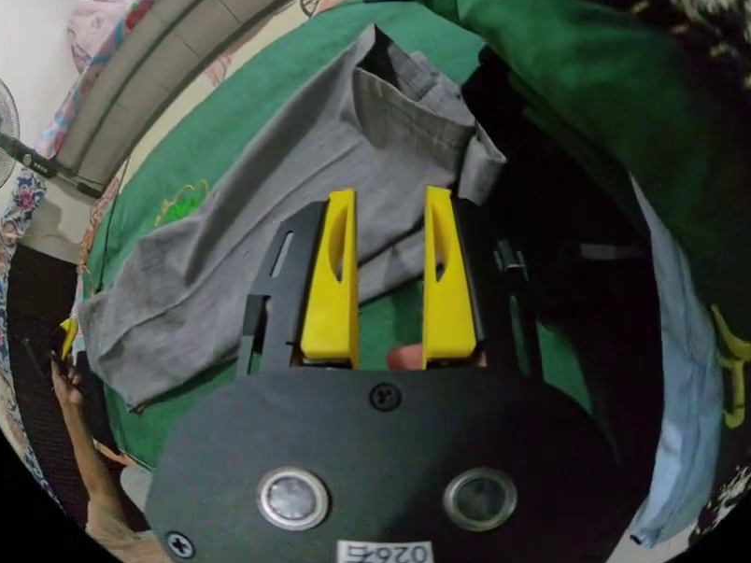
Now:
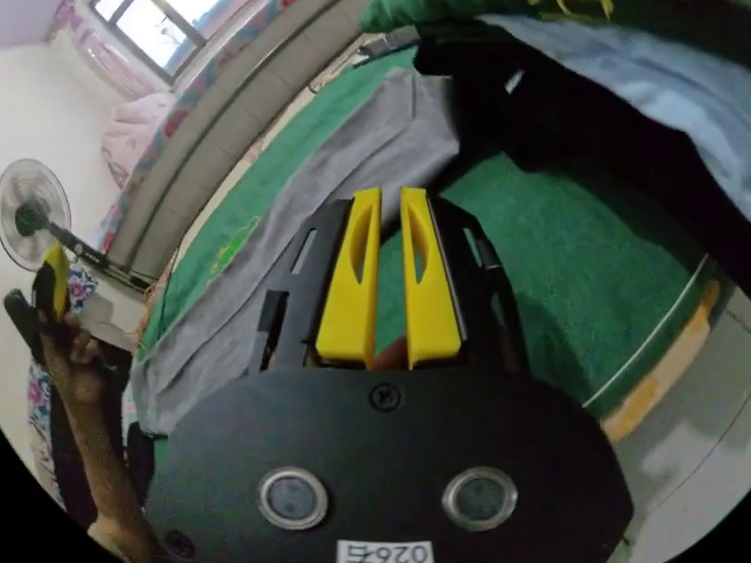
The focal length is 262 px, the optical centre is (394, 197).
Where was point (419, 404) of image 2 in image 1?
on the gripper
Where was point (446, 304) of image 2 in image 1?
moved
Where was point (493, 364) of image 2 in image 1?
on the gripper
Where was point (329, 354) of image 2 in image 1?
on the gripper
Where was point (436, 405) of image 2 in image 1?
on the gripper
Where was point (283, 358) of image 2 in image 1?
on the gripper
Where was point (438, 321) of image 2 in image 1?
moved
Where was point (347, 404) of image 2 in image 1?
on the gripper
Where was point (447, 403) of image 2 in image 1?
on the gripper
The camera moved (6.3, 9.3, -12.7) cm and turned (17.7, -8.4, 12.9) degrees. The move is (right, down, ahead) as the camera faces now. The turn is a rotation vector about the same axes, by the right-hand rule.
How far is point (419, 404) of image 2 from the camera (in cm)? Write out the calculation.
Same point in image 1: it moves with the camera, so can't triangulate
Estimated depth ≈ 4.3 cm
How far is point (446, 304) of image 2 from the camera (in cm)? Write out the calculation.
Same point in image 1: it moved, so can't triangulate
Estimated depth ≈ 7.0 cm
